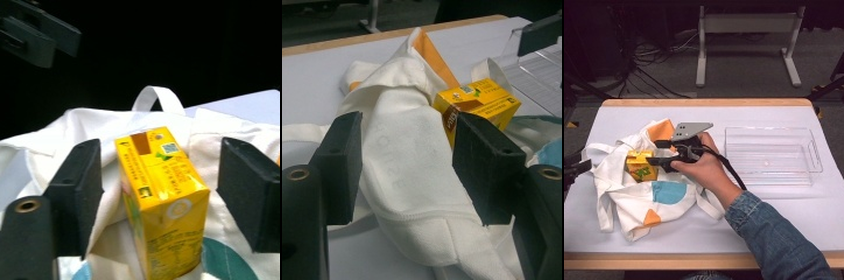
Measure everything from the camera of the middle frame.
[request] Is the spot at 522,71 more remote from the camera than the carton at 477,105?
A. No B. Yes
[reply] B. Yes
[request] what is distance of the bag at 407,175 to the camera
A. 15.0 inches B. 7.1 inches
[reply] B. 7.1 inches
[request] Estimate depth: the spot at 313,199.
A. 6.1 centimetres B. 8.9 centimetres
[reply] A. 6.1 centimetres
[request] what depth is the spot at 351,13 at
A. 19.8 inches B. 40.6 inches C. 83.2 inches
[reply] C. 83.2 inches
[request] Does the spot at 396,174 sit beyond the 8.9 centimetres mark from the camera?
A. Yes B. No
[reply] A. Yes
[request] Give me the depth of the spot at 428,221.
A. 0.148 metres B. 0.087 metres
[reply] A. 0.148 metres
